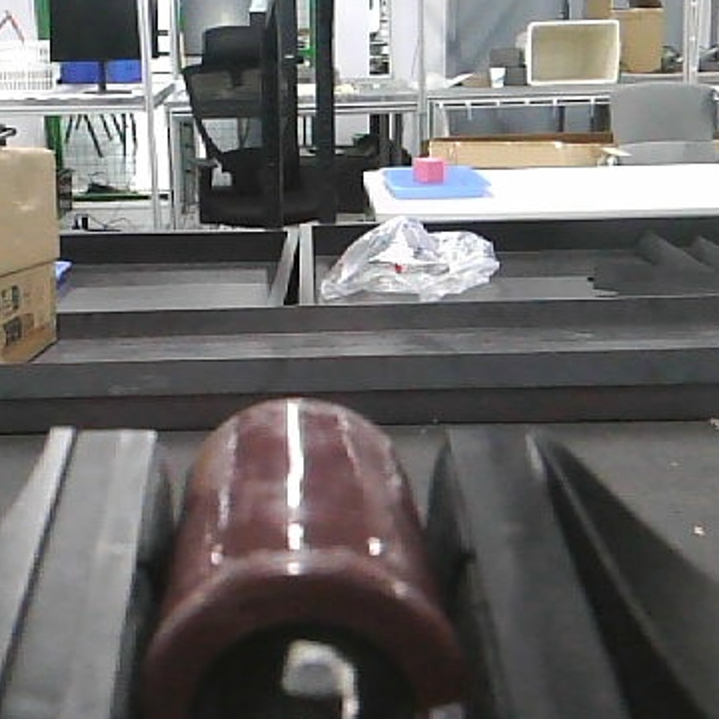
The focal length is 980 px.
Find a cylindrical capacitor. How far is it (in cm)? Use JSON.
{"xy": [302, 620], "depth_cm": 8.3}
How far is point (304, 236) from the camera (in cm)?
183.1
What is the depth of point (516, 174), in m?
2.422
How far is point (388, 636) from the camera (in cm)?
8.3
